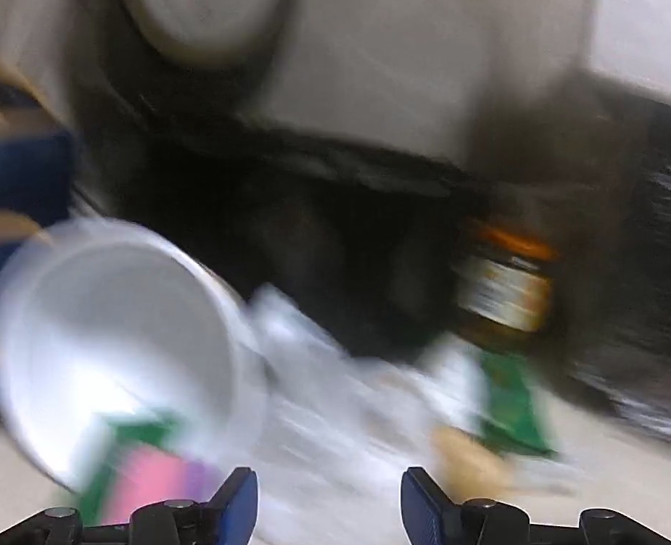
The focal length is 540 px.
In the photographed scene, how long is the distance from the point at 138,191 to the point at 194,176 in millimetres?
72

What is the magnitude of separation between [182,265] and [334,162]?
13.8 cm

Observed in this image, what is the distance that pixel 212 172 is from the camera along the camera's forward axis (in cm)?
35.4

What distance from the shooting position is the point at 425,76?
1.936 ft

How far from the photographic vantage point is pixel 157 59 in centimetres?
46.5

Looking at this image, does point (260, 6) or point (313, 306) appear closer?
point (313, 306)

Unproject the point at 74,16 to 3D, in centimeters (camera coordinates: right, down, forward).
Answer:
(-23.4, -24.4, 41.6)

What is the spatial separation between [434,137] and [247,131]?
0.21 metres

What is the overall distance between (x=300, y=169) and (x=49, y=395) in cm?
20.3

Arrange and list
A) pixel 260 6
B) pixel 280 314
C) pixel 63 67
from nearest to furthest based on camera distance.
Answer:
pixel 280 314
pixel 63 67
pixel 260 6

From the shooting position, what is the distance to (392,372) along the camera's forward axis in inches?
12.56

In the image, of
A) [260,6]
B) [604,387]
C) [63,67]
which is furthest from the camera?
[260,6]

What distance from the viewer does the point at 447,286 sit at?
1.277 feet

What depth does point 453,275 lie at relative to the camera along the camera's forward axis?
1.279ft

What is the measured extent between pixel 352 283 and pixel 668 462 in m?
0.31

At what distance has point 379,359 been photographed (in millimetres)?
369

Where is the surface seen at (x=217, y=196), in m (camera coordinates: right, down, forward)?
(-0.078, -0.052, 0.354)

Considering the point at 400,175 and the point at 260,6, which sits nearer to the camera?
the point at 400,175

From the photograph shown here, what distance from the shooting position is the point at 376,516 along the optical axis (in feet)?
0.91

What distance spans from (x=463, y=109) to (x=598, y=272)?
0.837 feet

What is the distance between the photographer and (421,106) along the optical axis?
1.968 feet

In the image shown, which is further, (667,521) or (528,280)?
(528,280)

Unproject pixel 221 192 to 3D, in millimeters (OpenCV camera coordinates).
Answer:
(-75, -54, 353)
